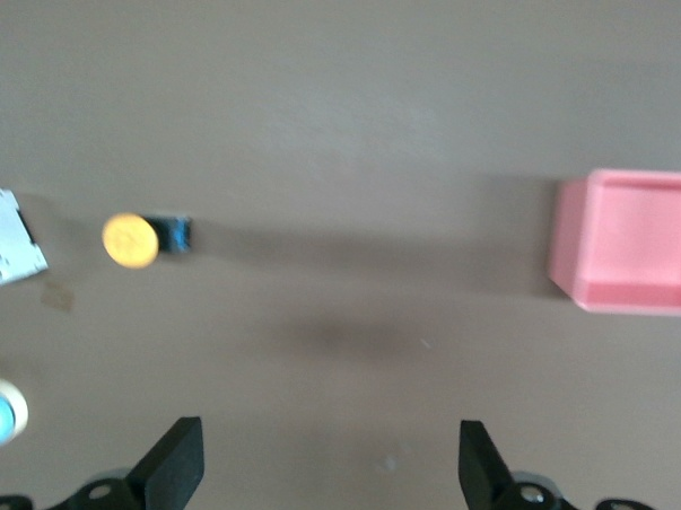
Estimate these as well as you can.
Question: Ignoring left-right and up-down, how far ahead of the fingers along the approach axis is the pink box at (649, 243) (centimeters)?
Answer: about 25.1 centimeters

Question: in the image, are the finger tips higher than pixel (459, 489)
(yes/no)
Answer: yes

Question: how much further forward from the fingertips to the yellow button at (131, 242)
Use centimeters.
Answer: about 17.0 centimeters

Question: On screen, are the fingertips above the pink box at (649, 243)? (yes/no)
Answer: no

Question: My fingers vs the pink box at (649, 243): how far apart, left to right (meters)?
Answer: 0.283 meters to the right

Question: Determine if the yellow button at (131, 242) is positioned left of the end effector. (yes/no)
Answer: yes

